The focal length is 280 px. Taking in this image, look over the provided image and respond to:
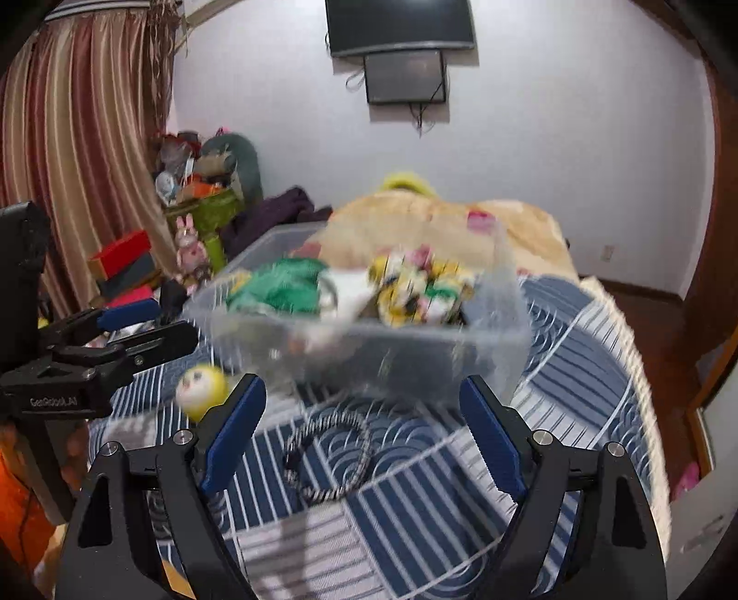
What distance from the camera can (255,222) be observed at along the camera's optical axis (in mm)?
748

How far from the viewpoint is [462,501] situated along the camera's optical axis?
124 millimetres

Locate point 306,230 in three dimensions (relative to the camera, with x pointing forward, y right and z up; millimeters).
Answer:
(311, -61, 86)

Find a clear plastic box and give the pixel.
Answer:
(508, 286)

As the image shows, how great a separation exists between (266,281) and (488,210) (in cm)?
67.2

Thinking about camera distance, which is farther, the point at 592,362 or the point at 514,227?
the point at 514,227

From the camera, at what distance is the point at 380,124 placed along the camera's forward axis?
4.162 feet

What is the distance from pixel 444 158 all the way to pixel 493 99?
0.43 metres

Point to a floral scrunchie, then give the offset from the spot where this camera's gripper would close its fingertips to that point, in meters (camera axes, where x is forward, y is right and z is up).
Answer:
[420, 286], offset (0.041, 0.035, 0.048)

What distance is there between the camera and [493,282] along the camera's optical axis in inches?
9.83

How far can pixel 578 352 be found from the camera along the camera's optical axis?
0.559 feet

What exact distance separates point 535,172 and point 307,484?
158.0 cm

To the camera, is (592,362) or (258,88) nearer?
(592,362)

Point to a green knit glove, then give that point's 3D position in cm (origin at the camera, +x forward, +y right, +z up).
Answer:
[286, 286], at (21.5, -5.7, 1.5)

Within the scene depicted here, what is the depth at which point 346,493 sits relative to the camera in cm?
14.0

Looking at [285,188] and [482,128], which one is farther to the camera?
[285,188]

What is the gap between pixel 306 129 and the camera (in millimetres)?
1376

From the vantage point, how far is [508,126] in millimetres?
1064

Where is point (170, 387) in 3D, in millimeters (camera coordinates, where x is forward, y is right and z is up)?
(239, -196, -83)

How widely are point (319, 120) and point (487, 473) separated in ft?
5.48
